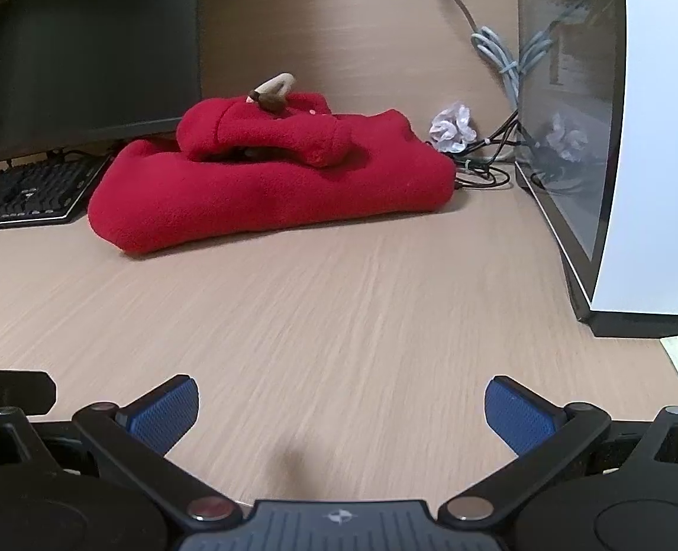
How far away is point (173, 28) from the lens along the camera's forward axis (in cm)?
42.9

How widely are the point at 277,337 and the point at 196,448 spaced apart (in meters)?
0.087

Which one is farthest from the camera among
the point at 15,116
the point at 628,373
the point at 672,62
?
the point at 15,116

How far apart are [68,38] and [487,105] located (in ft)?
1.949

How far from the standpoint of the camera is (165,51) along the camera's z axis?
17.39 inches

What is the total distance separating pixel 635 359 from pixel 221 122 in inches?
14.35

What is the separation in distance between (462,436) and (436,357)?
0.182ft

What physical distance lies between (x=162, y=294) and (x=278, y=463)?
0.179 metres

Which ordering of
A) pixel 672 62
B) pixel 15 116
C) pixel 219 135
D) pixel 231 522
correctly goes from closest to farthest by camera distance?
pixel 231 522 < pixel 672 62 < pixel 219 135 < pixel 15 116

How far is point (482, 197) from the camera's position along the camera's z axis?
46.2cm

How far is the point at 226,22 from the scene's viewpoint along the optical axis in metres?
0.601

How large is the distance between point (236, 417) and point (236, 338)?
65 mm

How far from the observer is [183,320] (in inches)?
10.52

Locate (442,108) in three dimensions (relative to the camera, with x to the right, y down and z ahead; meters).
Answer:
(0.149, -0.241, 0.597)

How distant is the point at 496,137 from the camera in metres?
0.571

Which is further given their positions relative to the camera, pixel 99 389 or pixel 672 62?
pixel 99 389

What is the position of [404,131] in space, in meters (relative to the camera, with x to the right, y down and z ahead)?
(0.072, -0.156, 0.462)

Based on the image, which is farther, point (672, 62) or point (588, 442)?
point (672, 62)

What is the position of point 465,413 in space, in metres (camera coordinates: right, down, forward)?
(0.056, 0.061, 0.183)

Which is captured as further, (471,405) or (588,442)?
(471,405)

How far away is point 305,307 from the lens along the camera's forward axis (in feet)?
0.897

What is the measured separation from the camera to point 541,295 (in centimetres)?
26.9

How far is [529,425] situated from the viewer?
0.331 ft
